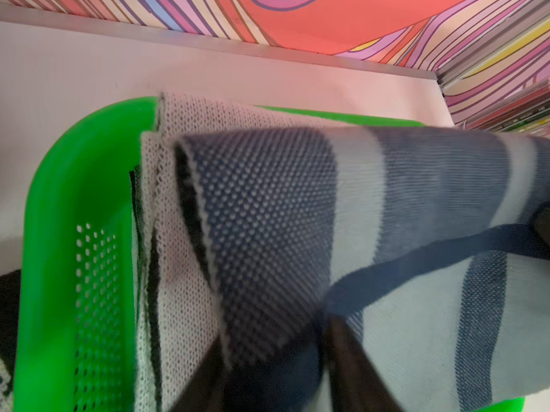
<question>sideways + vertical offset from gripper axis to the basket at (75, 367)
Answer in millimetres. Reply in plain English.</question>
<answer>Go 99 mm left and 45 mm down.</answer>
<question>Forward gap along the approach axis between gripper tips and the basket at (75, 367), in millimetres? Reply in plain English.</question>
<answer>Still 14 mm.</answer>
